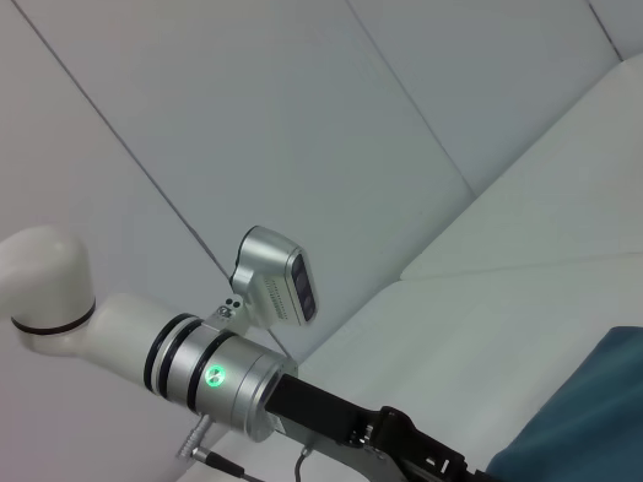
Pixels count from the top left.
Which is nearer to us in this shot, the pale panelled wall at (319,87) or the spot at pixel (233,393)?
The spot at pixel (233,393)
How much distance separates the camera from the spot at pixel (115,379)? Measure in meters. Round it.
Approx. 0.93 meters
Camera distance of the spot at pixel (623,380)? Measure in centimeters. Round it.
Approx. 48 centimeters
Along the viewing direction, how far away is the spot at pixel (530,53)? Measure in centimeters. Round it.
Approx. 124 centimeters
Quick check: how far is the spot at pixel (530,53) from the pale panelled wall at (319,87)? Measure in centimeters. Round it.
Approx. 40 centimeters
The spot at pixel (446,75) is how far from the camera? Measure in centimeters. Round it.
Approx. 117 centimeters
